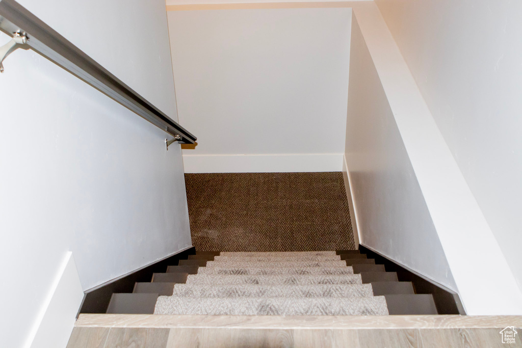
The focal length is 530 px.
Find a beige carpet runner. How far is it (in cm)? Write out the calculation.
Position in the image: (275, 287)
Edge pixels: (158, 298), (383, 297)
Size in pixels = √((383 - 158)² + (298 - 297)²) = 225 px
Real size ≈ 67.8 cm
Depth = focal length · real size / size in pixels = 530 · 67.8 / 225 = 159.7 cm
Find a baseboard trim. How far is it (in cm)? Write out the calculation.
Position in the image: (262, 162)
Edge pixels: (184, 164), (341, 162)
Size in pixels = √((341 - 184)² + (164 - 162)²) = 157 px
Real size ≈ 96.9 cm
Depth = focal length · real size / size in pixels = 530 · 96.9 / 157 = 327.1 cm
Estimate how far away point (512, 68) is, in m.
1.358
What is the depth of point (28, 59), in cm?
124.4
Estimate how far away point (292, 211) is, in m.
3.043
